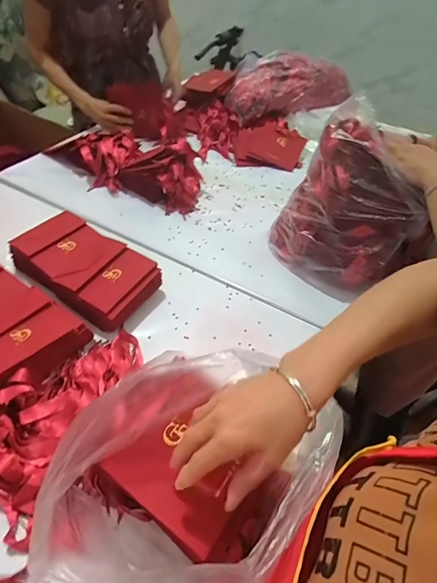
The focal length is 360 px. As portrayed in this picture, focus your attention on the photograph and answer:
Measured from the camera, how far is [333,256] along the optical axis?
70.7 centimetres

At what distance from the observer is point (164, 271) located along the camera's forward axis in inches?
30.79

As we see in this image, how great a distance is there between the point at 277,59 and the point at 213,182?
0.547 meters

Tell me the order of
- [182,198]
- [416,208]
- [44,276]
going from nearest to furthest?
[416,208], [44,276], [182,198]

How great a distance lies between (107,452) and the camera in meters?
0.343

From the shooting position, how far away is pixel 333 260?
709 mm

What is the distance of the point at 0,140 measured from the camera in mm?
1383

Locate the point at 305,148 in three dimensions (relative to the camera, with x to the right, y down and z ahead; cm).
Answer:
(26.9, -44.5, 112.4)

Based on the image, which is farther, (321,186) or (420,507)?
(321,186)

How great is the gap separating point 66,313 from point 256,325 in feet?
1.132

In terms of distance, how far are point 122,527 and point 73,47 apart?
1.286m

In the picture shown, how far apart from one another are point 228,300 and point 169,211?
311 millimetres

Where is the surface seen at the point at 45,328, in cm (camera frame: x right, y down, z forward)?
(-28.5, 6.2, 59.6)

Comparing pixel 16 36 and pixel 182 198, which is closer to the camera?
pixel 182 198

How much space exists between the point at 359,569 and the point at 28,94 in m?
2.028

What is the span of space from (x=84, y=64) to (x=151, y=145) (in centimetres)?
35.9

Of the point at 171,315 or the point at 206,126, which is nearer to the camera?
the point at 171,315

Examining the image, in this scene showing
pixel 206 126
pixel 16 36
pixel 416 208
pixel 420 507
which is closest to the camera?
pixel 420 507

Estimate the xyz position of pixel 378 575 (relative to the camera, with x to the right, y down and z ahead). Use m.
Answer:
(0.082, 0.145, 0.185)

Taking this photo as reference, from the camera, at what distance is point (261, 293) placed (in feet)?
2.435

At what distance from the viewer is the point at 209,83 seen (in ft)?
3.940

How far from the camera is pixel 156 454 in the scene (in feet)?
1.221

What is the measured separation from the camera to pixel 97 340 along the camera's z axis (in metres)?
0.654
